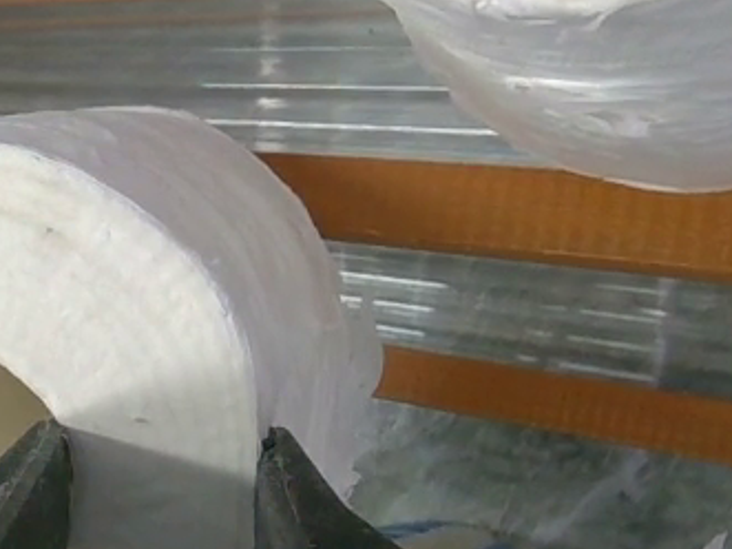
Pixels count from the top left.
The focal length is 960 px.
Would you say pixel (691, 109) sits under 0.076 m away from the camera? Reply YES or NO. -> NO
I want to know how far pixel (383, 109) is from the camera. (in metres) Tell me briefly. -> Roughly 0.413 m from the viewpoint.
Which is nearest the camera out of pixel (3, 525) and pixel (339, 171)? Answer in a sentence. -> The closer one is pixel (3, 525).
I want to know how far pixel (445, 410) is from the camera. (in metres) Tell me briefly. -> 0.386 m, roughly.
